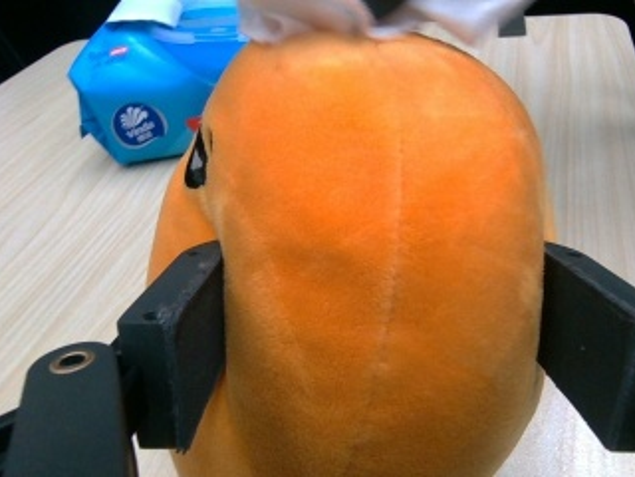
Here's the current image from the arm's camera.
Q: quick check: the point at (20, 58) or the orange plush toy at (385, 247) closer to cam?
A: orange plush toy at (385, 247)
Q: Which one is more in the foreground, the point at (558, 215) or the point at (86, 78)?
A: point at (558, 215)
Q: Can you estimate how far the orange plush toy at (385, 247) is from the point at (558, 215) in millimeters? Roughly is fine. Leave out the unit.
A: 175
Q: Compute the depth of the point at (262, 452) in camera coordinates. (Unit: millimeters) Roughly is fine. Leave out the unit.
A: 78
